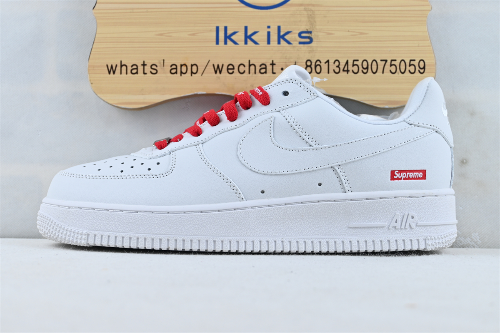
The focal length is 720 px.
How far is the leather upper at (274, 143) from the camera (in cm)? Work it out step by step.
Endpoints: (61, 171), (454, 145)
Physical size ≈ 28.1 cm
Size in the image = √((454 − 61)² + (171 − 145)²) = 394 px
Depth = focal length × physical size / size in the image = 720 × 28.1 / 394 = 51.4 cm
